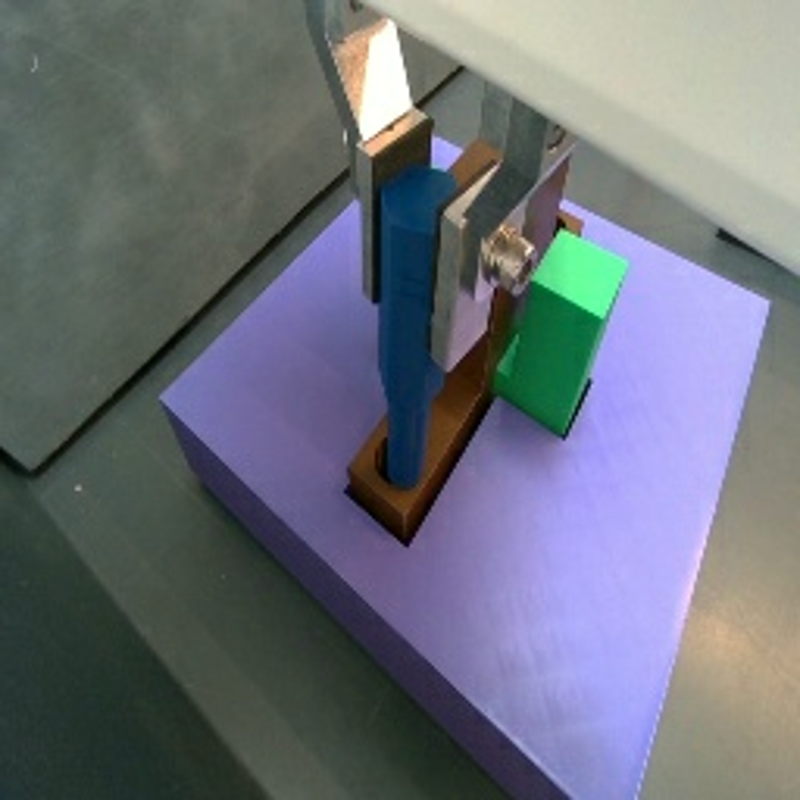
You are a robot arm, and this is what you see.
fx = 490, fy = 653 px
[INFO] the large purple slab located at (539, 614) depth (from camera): 7.3 inches
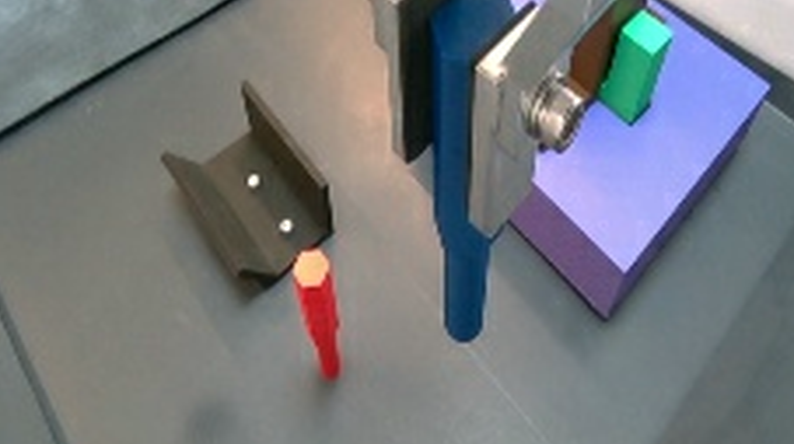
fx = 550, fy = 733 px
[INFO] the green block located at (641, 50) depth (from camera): 16.7 inches
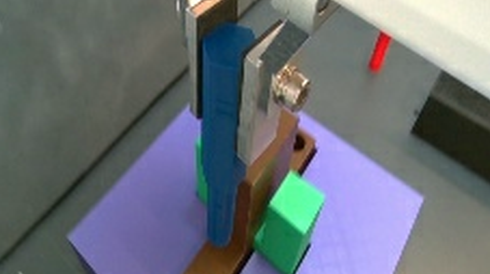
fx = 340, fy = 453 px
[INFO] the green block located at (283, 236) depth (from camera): 9.8 inches
